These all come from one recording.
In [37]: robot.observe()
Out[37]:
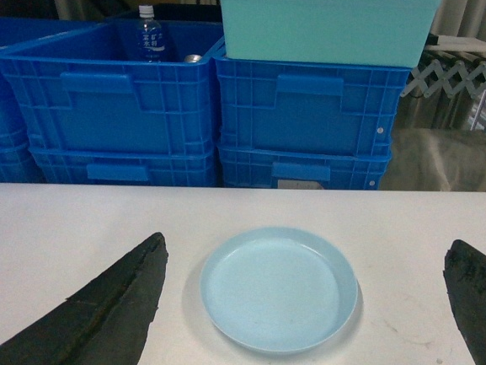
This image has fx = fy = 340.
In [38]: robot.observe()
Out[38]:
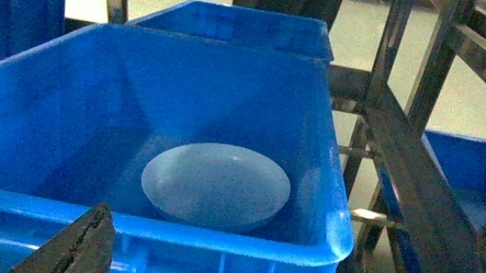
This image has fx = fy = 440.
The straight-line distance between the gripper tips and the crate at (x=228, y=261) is 0.144 m.
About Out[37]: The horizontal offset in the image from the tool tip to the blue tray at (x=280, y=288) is 0.003 m to the left.
